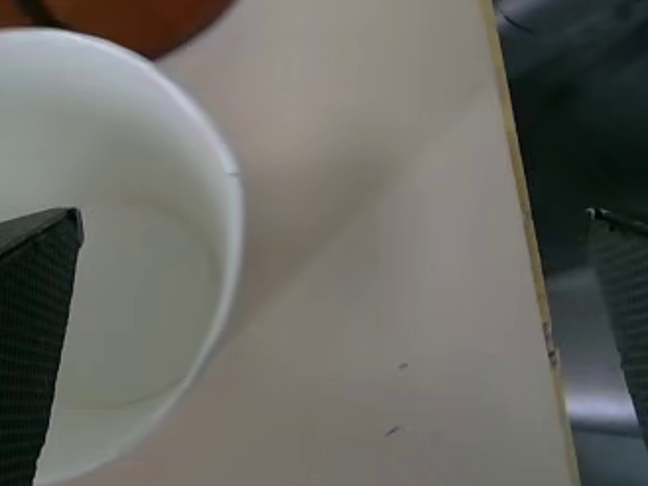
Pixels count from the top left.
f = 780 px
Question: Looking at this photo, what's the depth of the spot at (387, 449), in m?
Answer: 0.206 m

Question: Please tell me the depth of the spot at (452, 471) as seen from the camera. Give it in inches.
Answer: 8.1 in

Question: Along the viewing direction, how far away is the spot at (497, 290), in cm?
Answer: 21.3 cm

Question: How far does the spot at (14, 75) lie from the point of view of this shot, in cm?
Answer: 13.8 cm

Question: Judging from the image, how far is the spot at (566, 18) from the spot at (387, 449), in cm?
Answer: 35.8 cm

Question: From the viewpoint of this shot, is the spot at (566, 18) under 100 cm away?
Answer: yep

